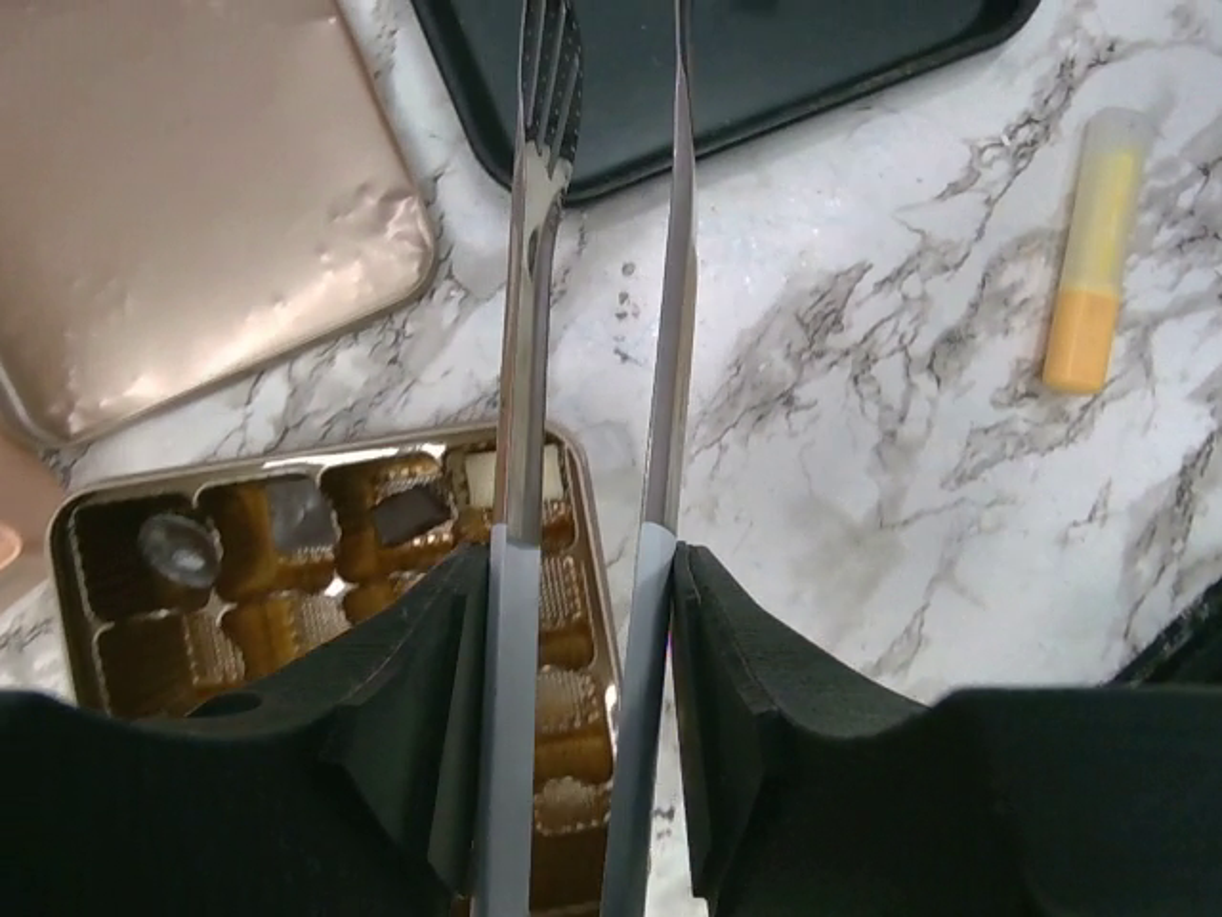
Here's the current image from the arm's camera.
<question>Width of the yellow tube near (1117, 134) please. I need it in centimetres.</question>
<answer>2.2 centimetres</answer>
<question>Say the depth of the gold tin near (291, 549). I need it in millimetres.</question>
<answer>287 millimetres</answer>
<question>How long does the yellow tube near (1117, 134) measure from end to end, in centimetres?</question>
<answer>12.0 centimetres</answer>
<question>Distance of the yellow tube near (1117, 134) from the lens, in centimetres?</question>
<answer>30.5 centimetres</answer>
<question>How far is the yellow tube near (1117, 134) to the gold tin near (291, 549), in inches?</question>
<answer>14.7 inches</answer>
